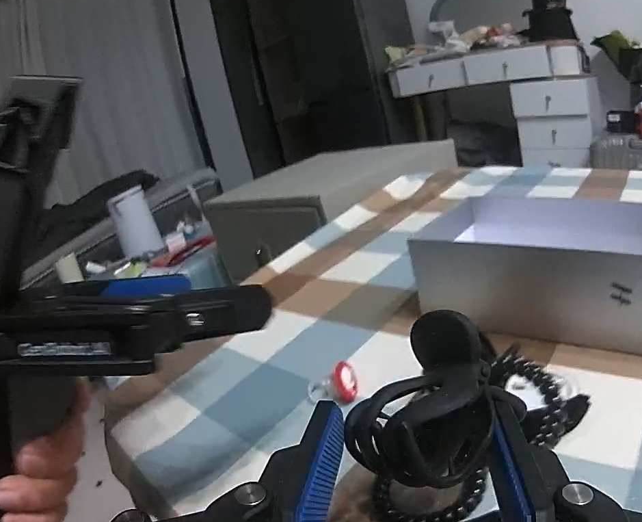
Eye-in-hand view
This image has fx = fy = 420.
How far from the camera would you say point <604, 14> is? 146 centimeters
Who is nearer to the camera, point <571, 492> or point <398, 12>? point <571, 492>
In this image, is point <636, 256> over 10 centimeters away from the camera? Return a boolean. true
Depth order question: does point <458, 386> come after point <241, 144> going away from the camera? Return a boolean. false
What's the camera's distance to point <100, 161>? 302 centimeters
